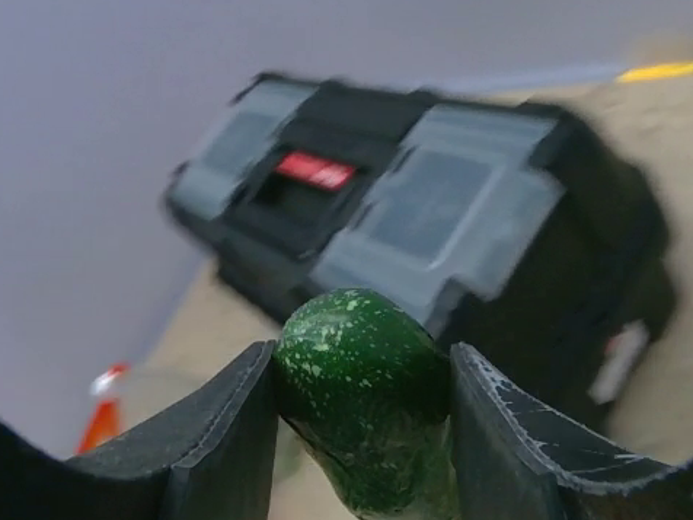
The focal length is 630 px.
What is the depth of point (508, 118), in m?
0.38
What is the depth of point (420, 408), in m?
0.13
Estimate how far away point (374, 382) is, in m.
0.12
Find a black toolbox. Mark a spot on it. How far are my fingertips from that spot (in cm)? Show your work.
Where the fingertips would meet: pixel (365, 354), depth: about 14.6 cm
Black toolbox: pixel (460, 204), depth: about 35.9 cm
Ahead = object depth - fingertip depth = 35.9 - 14.6 = 21.3 cm
Right of the fingertips: about 5.1 cm
Down from the fingertips: about -3.3 cm
Distance = sqrt(ahead^2 + right^2 + down^2) = sqrt(21.3^2 + 5.1^2 + (-3.3)^2) = 22.1 cm
